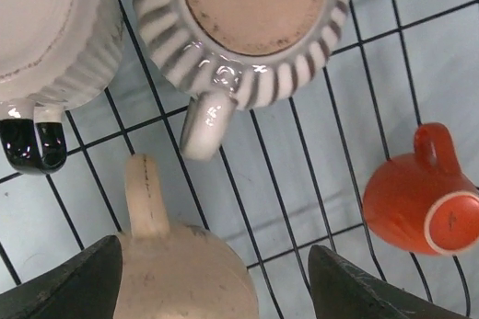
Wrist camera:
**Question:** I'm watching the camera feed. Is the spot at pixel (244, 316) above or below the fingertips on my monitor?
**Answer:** Below.

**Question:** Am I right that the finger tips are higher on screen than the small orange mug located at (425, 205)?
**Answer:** No.

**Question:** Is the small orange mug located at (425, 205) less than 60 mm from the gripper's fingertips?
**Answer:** No.

